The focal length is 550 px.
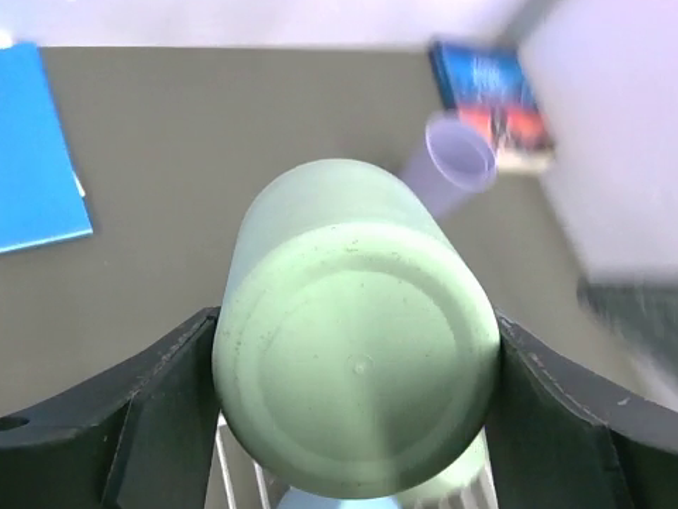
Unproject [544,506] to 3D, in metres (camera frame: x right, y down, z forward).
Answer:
(0.034, 0.041, 0.089)

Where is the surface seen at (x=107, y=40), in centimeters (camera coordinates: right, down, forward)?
(-26.5, -24.5, 62.9)

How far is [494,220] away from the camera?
74.1 centimetres

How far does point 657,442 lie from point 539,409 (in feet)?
0.101

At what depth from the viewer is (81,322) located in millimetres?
501

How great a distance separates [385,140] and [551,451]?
2.206 feet

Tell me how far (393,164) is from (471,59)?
24.7cm

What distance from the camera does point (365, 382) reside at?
0.113 m

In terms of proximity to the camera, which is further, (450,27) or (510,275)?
(450,27)

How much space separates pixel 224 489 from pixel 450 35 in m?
0.708

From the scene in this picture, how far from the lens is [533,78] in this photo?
845mm

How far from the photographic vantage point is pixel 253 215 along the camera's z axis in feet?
0.491

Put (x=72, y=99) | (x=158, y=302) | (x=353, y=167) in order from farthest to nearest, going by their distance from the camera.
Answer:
(x=72, y=99), (x=158, y=302), (x=353, y=167)

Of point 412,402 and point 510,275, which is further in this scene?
point 510,275

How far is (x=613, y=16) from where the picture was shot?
2.340ft

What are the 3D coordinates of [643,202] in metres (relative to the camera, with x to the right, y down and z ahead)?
(0.403, -0.069, 0.716)

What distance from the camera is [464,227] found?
0.715 meters

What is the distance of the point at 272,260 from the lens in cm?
10.7

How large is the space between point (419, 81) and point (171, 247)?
1.490 feet

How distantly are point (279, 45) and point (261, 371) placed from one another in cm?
69.5

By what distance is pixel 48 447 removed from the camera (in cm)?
6.2

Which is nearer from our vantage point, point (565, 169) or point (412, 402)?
point (412, 402)

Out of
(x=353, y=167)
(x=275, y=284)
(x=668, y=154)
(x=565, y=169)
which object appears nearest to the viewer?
(x=275, y=284)
